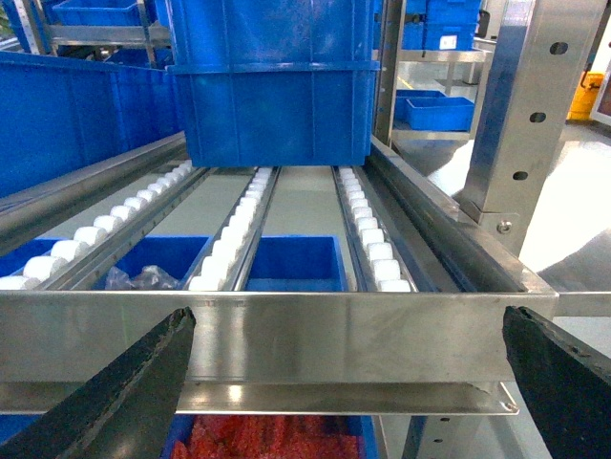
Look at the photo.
the stacked bin seen at [272, 80] ↔ pixel [434, 436] distance (centimeters) = 58.6
camera range to pixel [538, 286] (centimeters) = 24.4
distance pixel [177, 327] to the shelf rail seen at [278, 330] (centimeters) = 15.4
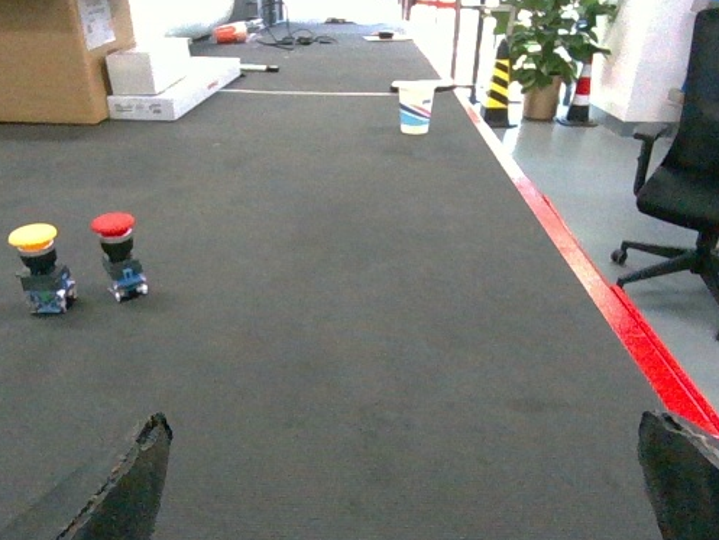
pixel [171, 229] ↔ the dark mat seen at [368, 382] distance (centimeters) = 38.0
camera range to pixel [511, 346] (centimeters) = 50.7
distance pixel [122, 448] to pixel [75, 183] (centimeters) = 87.0
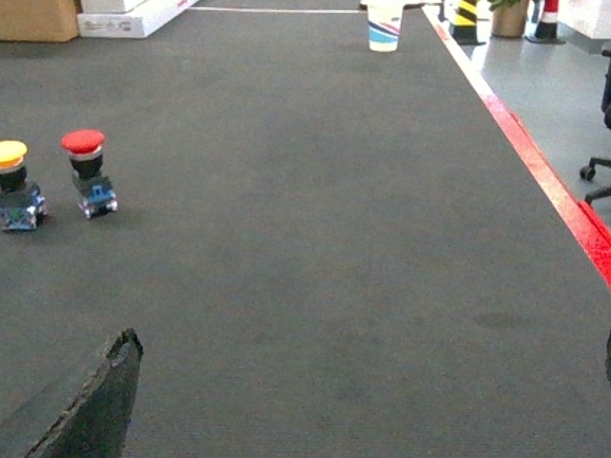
pixel [111, 271] ↔ pixel [281, 285] distance (centimeters) = 14.4
camera range to the yellow button seen at [9, 185] (centimeters) = 51.8
distance pixel [130, 216] to the yellow button seen at [9, 185] (centimeters) = 10.8
